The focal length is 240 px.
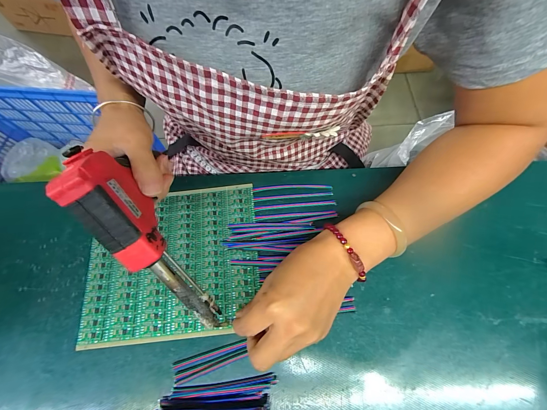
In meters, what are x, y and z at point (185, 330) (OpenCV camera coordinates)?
(-0.092, 0.131, 0.252)

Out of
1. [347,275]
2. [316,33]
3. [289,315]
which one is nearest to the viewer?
[316,33]

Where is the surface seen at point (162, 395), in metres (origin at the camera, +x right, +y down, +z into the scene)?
(-0.107, 0.184, 0.233)

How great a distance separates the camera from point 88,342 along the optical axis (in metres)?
0.251

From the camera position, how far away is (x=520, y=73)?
18.6cm

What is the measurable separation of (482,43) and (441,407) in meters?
0.312

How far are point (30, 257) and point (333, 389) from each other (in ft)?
1.193

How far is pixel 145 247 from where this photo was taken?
176 mm

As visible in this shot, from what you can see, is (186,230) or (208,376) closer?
(208,376)

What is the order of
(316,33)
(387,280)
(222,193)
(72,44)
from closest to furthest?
(316,33) → (387,280) → (222,193) → (72,44)

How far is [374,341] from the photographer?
0.799 ft

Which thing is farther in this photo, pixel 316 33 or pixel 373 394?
pixel 373 394

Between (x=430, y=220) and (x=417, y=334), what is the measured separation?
11.7cm

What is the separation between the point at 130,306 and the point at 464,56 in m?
0.392

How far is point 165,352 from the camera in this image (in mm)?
247

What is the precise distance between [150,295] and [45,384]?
0.121 meters

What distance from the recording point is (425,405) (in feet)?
0.744

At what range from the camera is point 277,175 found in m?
0.310

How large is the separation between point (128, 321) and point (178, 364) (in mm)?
71

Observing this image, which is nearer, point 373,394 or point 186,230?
point 373,394

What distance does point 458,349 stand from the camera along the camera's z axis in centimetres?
24.0

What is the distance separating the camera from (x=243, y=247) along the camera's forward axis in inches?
10.80

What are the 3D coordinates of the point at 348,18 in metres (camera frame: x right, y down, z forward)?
(0.049, -0.121, 0.156)
